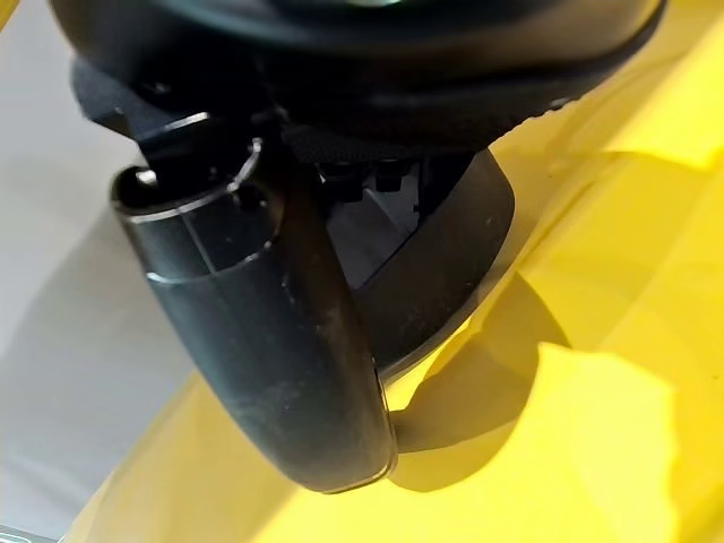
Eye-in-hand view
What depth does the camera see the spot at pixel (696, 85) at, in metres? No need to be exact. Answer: Close to 0.12m.
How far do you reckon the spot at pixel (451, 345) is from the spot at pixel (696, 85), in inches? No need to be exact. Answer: Estimated: 5in.
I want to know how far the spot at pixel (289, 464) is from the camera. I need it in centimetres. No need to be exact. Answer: Roughly 8cm from the viewpoint.
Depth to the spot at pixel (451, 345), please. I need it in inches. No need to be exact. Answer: That's 5in.
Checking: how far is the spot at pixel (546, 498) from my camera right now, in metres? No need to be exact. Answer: Approximately 0.09m.
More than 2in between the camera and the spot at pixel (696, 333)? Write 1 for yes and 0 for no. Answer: 1
